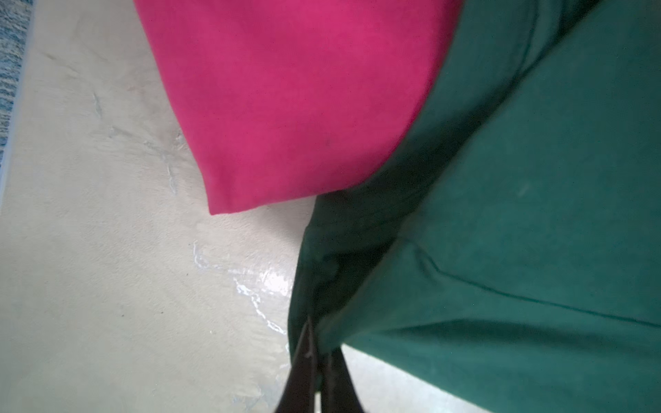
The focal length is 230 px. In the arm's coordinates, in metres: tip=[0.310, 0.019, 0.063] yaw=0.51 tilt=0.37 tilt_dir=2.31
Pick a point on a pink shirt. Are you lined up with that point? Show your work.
Pink shirt: pixel (293, 100)
Going straight down, the gripper lands at: (324, 275)
Error right in the image ≈ -0.009 m
Error up in the image ≈ 0.088 m
Image right, in the arm's axes = (cos(yaw), sin(yaw)) = (cos(0.51), sin(0.51)) = (0.873, 0.488)
Image up, in the arm's axes = (-sin(yaw), cos(yaw)) = (-0.488, 0.873)
Move = error right × image right + error up × image up = -0.009 × (0.873, 0.488) + 0.088 × (-0.488, 0.873) = (-0.051, 0.072) m
Goal = tip + move = (0.310, 0.019) + (-0.051, 0.072) = (0.259, 0.091) m
Length of the move = √((-0.051)² + 0.072²) = 0.088 m
Lined up (within 0.02 m)? 0.088 ≥ 0.02, so no
